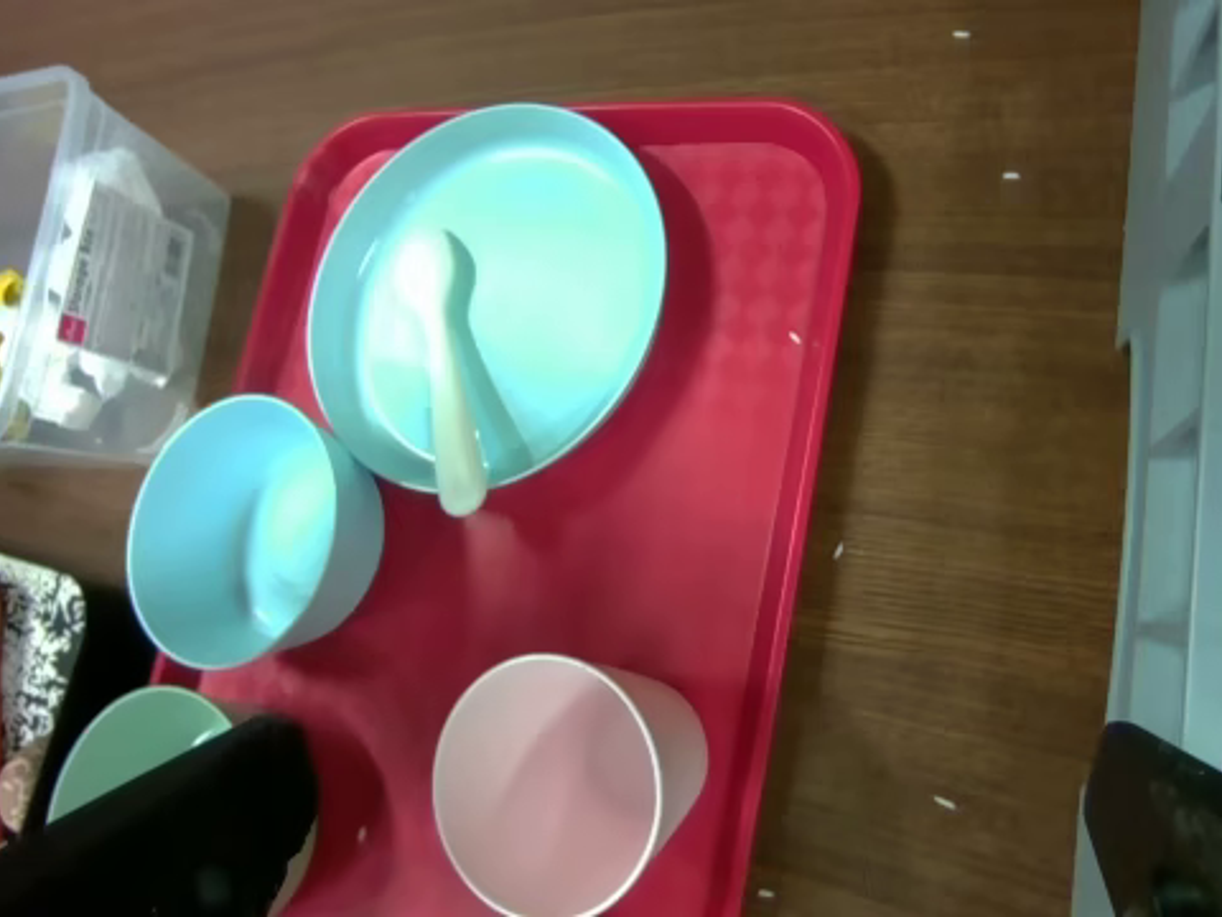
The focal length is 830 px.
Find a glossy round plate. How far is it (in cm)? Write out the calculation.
Position in the image: (515, 177)
Edges: (359, 459), (615, 139)
Size in pixels = sqrt((615 - 359)^2 + (459 - 139)^2) = 410 px
True size ≈ 18.5 cm
Distance from the camera = focal length * true size / size in pixels = 830 * 18.5 / 410 = 37.5 cm
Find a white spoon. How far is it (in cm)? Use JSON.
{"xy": [426, 258], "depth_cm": 40.0}
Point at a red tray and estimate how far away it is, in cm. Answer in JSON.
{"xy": [625, 561], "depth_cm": 34.1}
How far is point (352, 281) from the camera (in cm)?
40.9
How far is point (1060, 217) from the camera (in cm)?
31.6
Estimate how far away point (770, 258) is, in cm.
34.9
